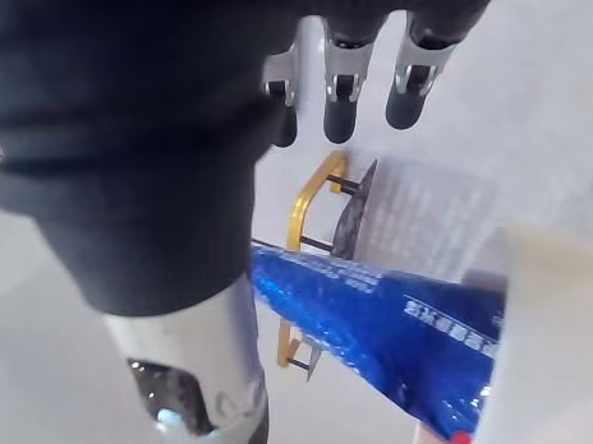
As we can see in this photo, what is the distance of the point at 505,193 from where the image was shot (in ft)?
1.223

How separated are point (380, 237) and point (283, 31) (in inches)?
16.39

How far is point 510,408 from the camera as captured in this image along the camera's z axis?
0.068m

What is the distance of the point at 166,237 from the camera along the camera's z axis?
2.36 inches

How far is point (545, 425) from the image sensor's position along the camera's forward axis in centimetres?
6.5

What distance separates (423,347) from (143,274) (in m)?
0.100

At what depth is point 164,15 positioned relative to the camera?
0.044 metres

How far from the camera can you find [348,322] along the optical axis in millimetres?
146

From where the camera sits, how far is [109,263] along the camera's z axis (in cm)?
6.0

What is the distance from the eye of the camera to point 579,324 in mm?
78

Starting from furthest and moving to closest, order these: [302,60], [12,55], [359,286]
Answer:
1. [302,60]
2. [359,286]
3. [12,55]

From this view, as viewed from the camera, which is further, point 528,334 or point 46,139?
point 528,334

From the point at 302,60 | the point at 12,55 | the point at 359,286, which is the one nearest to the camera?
the point at 12,55

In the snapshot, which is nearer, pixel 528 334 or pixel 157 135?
pixel 157 135

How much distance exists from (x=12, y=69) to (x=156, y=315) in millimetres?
42

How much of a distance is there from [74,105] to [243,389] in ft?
0.213

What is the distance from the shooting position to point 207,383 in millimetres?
77

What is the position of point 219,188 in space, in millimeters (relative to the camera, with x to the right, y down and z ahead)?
(-12, -5, 61)

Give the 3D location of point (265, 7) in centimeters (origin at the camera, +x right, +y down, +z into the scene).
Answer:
(-0.4, -2.9, 5.3)

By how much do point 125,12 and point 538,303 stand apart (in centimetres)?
9.1

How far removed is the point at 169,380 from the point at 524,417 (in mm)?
64

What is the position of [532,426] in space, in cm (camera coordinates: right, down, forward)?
(3.9, 3.4, 6.5)

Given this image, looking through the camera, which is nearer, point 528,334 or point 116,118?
point 116,118
